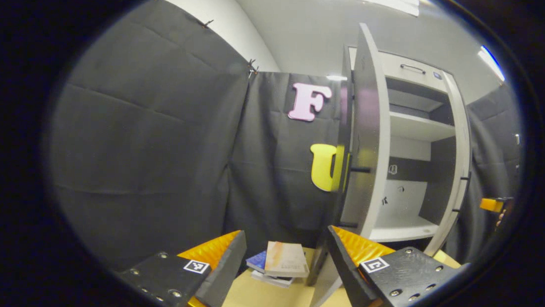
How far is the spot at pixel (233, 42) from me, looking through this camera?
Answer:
Seen from the camera, the spot at pixel (233, 42) lies at a depth of 48.7 in.
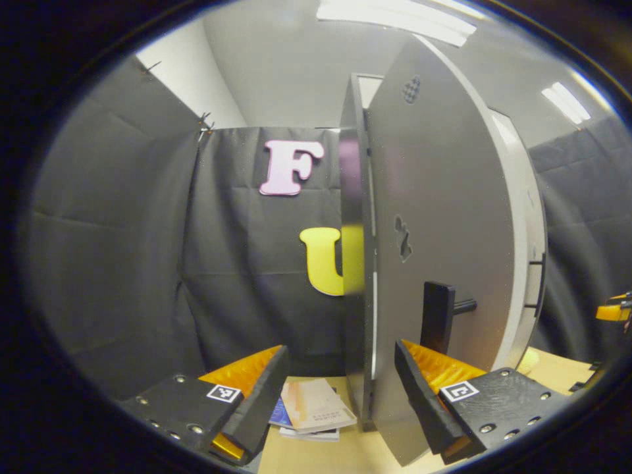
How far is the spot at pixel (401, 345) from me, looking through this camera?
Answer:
Seen from the camera, the spot at pixel (401, 345) lies at a depth of 4.8 in.
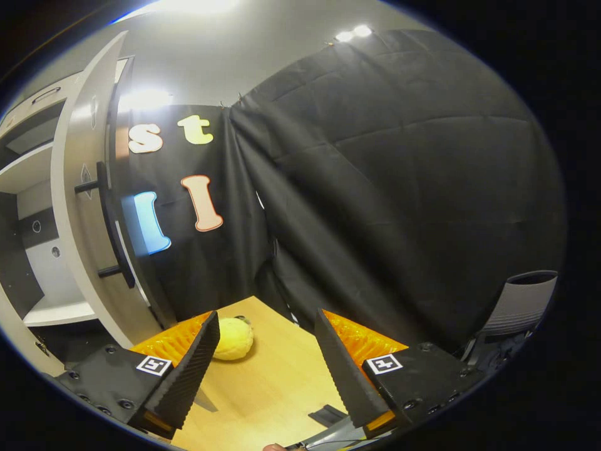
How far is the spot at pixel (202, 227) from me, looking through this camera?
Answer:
Seen from the camera, the spot at pixel (202, 227) lies at a depth of 34.4 in.
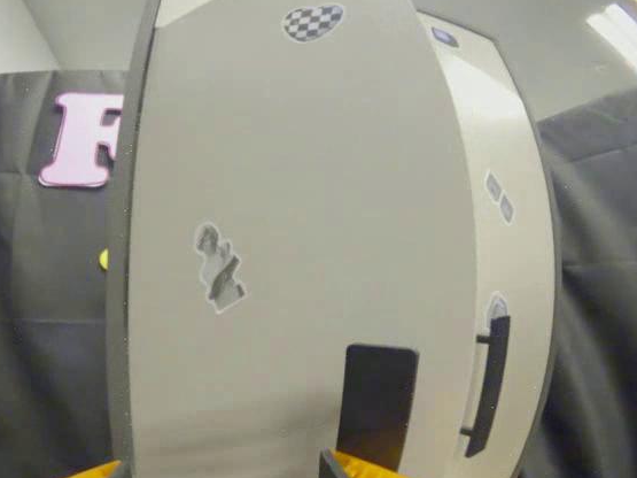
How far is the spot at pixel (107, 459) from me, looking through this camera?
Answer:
Seen from the camera, the spot at pixel (107, 459) lies at a depth of 22.8 in.
